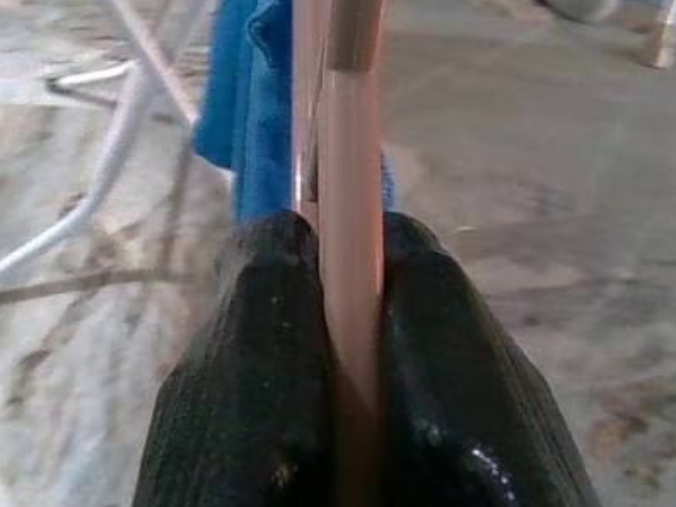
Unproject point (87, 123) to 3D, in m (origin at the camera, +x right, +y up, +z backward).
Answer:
(-0.445, 0.231, -1.199)

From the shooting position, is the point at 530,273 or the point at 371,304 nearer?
the point at 371,304

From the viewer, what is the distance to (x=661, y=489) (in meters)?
0.891

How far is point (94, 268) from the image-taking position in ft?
3.262

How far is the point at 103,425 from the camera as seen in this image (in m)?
0.843

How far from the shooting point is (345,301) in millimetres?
69

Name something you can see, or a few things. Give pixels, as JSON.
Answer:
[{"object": "thin pink hanger", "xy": [342, 86]}]

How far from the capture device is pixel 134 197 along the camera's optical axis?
43.19 inches

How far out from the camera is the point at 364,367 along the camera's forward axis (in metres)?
0.067

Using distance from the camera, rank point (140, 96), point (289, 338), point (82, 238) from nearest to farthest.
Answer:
point (289, 338)
point (140, 96)
point (82, 238)

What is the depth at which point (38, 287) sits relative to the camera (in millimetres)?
960

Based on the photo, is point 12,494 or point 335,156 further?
point 12,494

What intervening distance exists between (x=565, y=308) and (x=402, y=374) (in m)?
1.044

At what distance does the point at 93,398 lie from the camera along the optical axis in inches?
34.00

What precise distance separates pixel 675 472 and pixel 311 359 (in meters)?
0.983

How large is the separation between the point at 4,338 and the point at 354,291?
951 millimetres

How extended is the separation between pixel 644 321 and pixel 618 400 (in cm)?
15.5

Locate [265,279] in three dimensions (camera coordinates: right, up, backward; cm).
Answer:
(-0.7, -0.3, -7.0)
